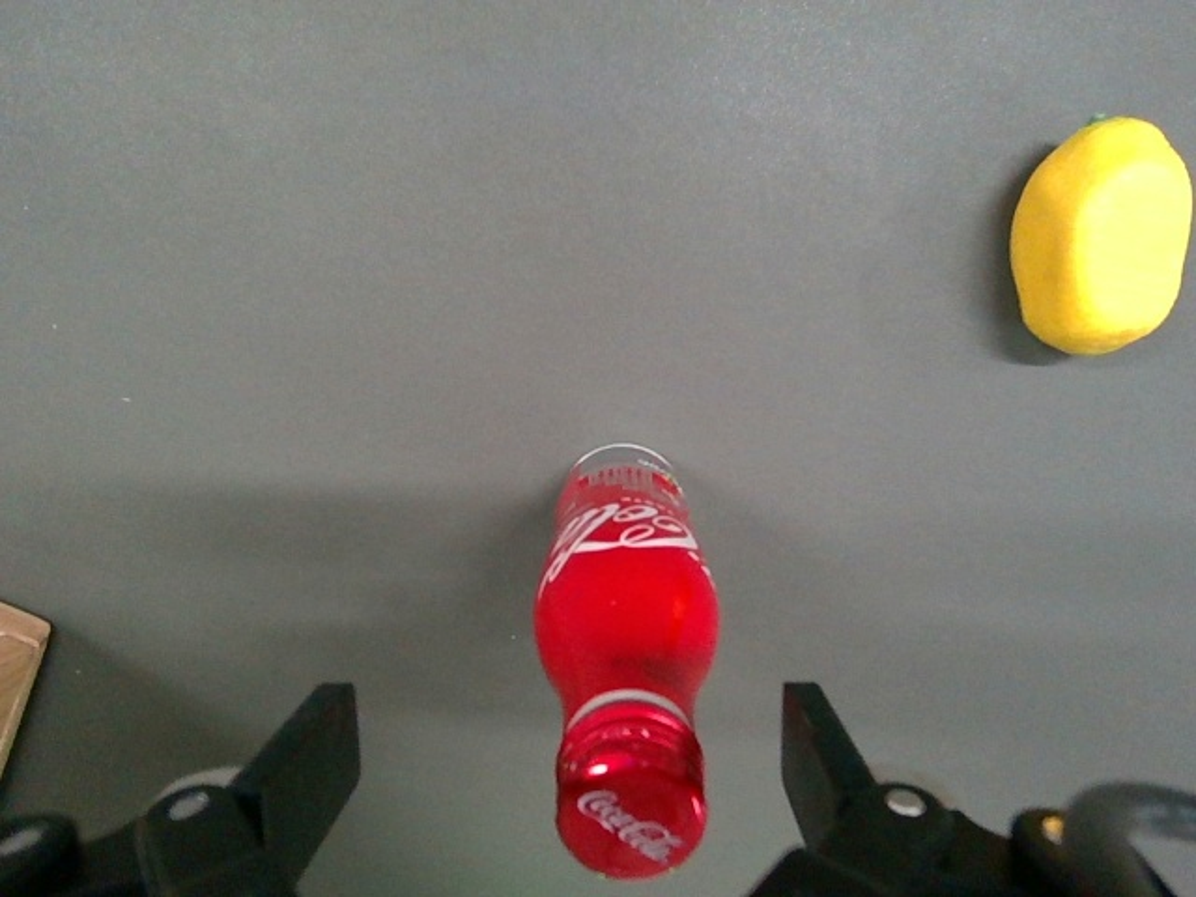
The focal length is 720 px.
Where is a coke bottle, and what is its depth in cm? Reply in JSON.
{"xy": [626, 654], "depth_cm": 16.8}
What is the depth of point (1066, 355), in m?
0.296
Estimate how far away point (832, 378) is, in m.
0.296
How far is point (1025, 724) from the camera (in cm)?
33.2
